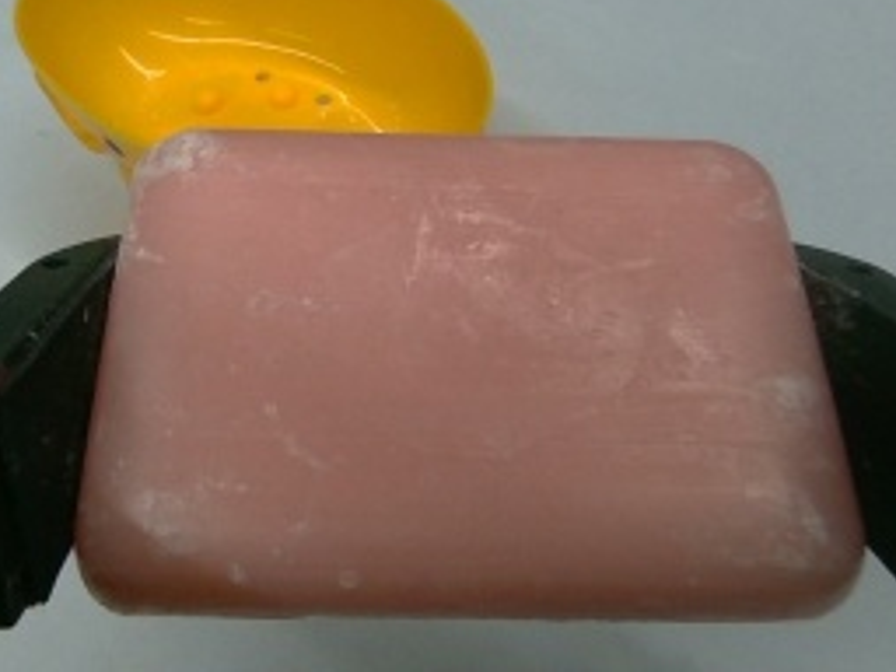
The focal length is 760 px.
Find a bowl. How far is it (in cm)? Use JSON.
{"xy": [250, 43], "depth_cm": 21.6}
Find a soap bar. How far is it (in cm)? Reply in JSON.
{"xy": [463, 372], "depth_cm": 7.4}
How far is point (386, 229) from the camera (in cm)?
8.1
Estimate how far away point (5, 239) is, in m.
0.221
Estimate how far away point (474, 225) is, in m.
0.081
